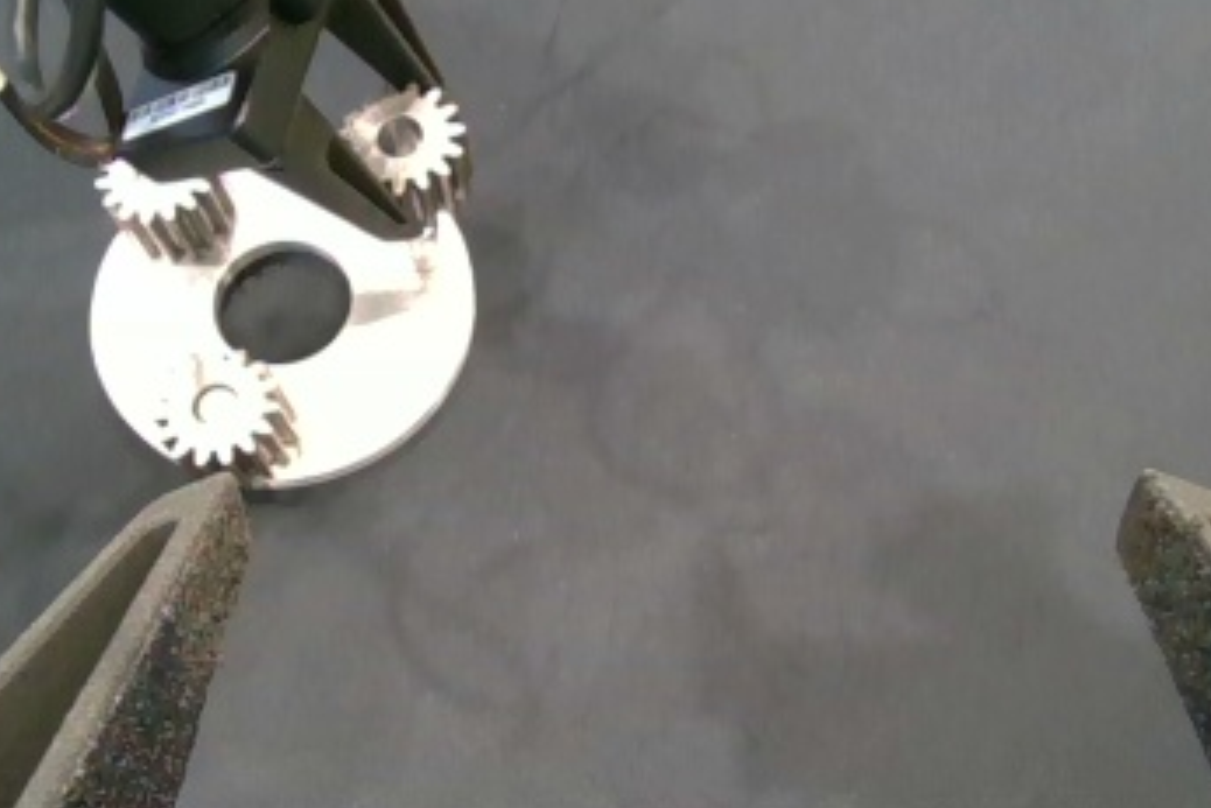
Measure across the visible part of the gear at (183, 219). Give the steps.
Actual size ≈ 4.6 cm
Endpoints: (102, 201), (229, 230)
Apparent size = √((229 − 102)² + (230 − 201)²) = 130 px
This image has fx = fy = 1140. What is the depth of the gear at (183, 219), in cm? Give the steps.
Depth = focal length × actual size ÷ apparent size = 1140 × 4.6 ÷ 130 = 40.3 cm
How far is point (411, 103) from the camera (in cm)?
35.9
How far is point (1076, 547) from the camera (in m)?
0.388
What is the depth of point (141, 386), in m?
0.397
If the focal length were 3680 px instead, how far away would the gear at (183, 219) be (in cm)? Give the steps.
Depth = focal length × actual size ÷ apparent size = 3680 × 4.6 ÷ 130 = 130.2 cm
